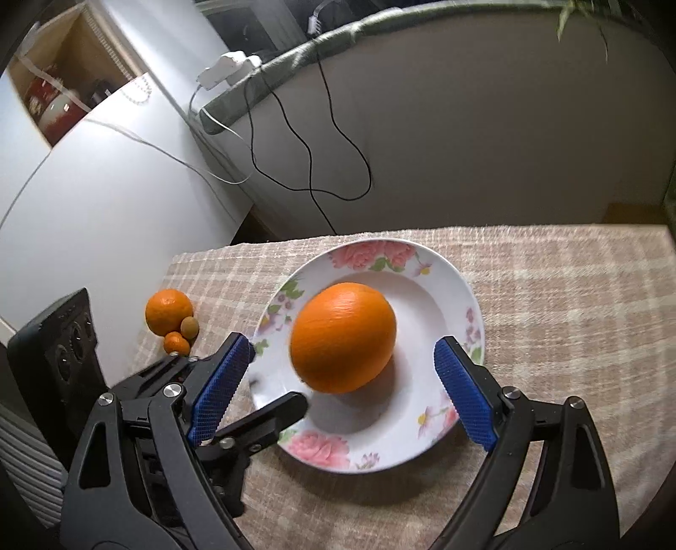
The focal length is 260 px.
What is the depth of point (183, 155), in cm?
51.5
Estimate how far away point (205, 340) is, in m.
0.291
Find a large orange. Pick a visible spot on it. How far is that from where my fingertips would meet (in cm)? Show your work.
Where the fingertips would meet: pixel (342, 339), depth ≈ 12.9 cm
Large orange: pixel (343, 336), depth ≈ 14.2 cm
Ahead = object depth - fingertip depth = 14.2 - 12.9 = 1.3 cm
Right of the fingertips ≈ 0.1 cm
Down from the fingertips ≈ 0.2 cm
Straight-line distance = √(ahead² + right² + down²) = √(1.3² + 0.1² + 0.2²) = 1.3 cm
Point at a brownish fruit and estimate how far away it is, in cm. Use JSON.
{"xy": [190, 327], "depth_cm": 29.7}
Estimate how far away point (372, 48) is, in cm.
30.3
